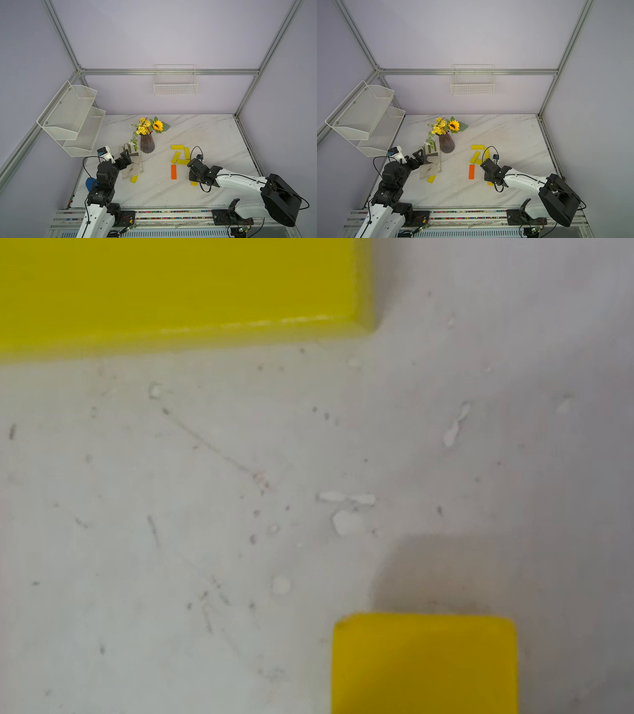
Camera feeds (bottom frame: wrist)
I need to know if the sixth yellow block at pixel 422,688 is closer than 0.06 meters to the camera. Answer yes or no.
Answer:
No.
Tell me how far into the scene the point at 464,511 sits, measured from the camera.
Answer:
About 10.4 centimeters.
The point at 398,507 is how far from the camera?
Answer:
About 10.8 centimeters.
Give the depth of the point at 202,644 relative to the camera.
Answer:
About 12.4 centimeters.
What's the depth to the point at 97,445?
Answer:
About 13.0 centimeters.
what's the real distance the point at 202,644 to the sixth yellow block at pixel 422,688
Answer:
About 5.4 centimeters.
